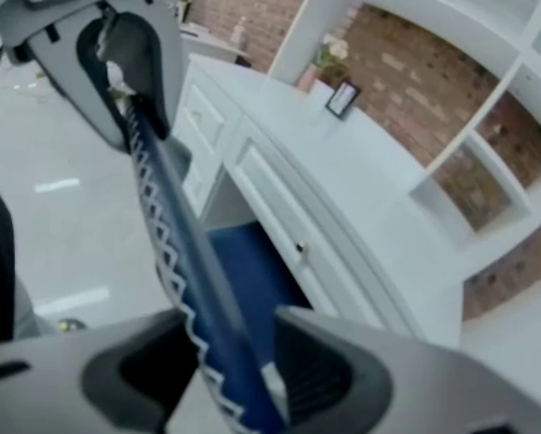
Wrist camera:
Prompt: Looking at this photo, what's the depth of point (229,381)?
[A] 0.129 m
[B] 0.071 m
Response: [B] 0.071 m

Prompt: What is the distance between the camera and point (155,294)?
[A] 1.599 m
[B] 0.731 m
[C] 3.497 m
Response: [B] 0.731 m

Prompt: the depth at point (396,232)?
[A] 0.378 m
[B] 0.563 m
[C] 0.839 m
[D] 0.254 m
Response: [A] 0.378 m

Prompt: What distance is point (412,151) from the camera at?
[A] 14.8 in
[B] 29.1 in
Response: [B] 29.1 in

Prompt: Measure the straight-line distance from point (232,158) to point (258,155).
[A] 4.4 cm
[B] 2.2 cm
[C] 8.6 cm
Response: [C] 8.6 cm

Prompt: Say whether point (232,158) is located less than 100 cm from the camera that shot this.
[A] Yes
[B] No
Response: [A] Yes

